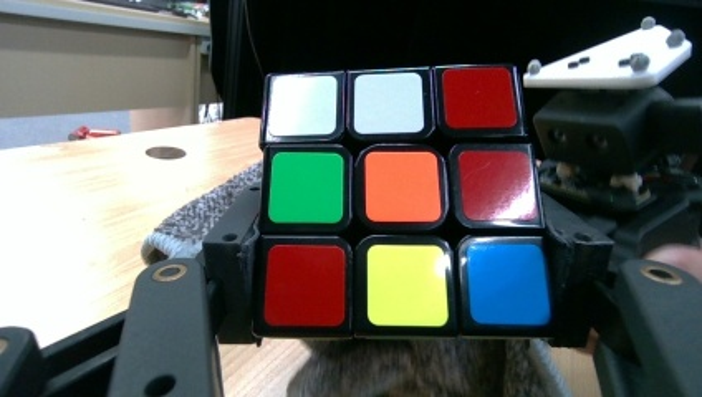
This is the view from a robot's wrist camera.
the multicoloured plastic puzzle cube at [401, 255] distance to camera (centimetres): 7.7
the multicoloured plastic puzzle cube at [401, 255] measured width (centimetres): 6.2
